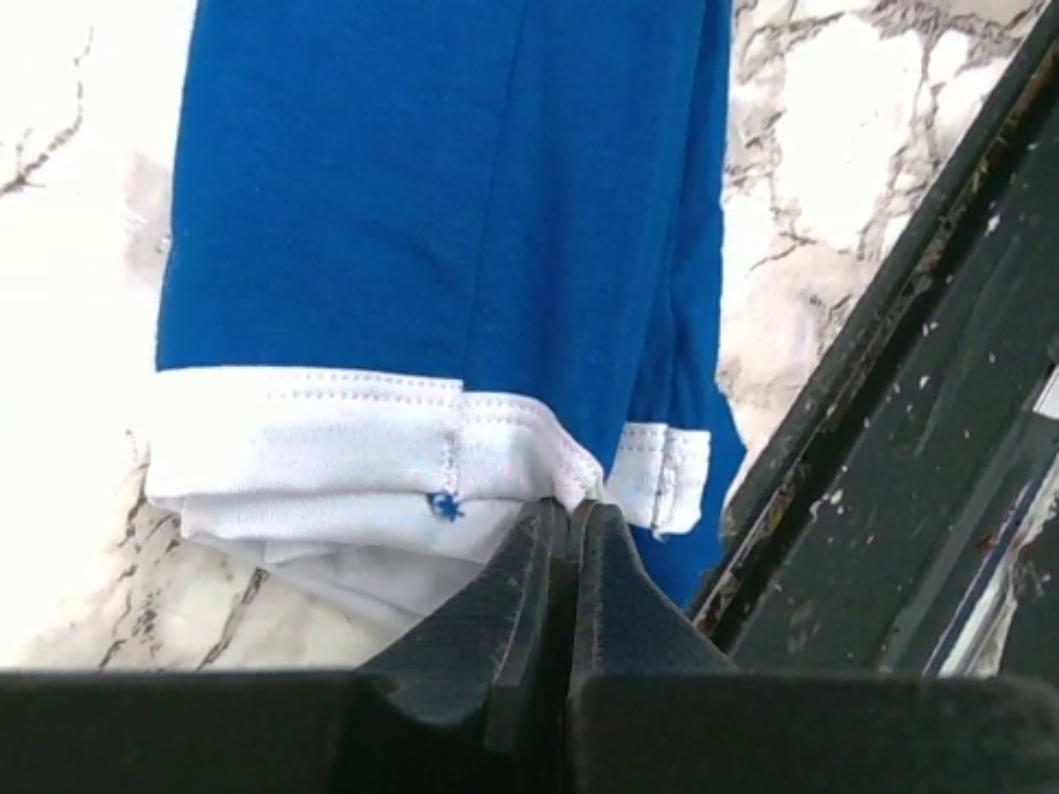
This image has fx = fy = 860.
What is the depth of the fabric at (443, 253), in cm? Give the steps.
Actual size ≈ 9.8 cm
Edges: (171, 253), (719, 253)
Size in pixels = 719 − 171 = 548 px
Depth = focal length × actual size / size in pixels = 860 × 9.8 / 548 = 15.4 cm
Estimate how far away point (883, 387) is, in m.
0.221
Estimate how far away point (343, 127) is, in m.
0.138
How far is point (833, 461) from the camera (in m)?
0.216
